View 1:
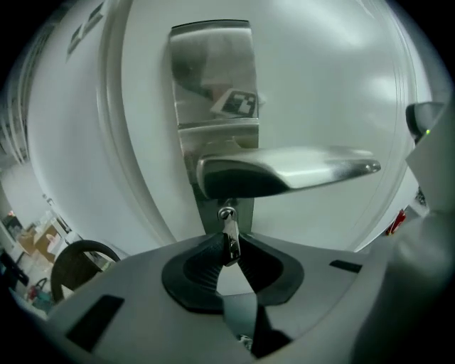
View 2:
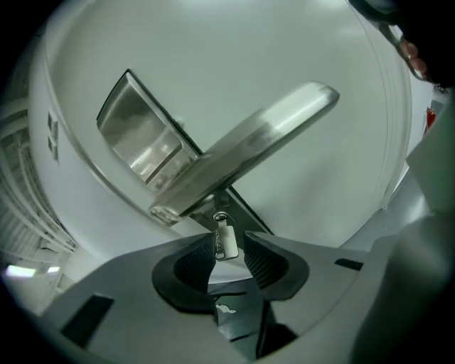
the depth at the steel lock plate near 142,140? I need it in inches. 3.1 inches
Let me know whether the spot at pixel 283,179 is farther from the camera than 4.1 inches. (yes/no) yes
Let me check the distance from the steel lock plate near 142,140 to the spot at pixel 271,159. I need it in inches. 5.3 inches
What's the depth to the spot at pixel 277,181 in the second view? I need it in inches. 5.1 inches
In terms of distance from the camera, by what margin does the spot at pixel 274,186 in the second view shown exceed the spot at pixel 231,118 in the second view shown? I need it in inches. 1.7 inches
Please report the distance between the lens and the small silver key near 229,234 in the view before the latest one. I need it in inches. 3.9 inches
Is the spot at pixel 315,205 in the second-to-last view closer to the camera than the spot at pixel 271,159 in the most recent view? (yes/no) no
